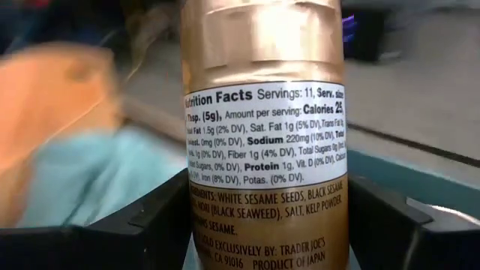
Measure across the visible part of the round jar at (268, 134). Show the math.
Physical size ≈ 5.4 cm
Endpoints: (186, 137), (345, 132)
Size in the image = √((345 - 186)² + (137 - 132)²) = 159 px
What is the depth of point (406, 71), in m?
2.249
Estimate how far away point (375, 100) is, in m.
1.930
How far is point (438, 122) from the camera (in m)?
1.701
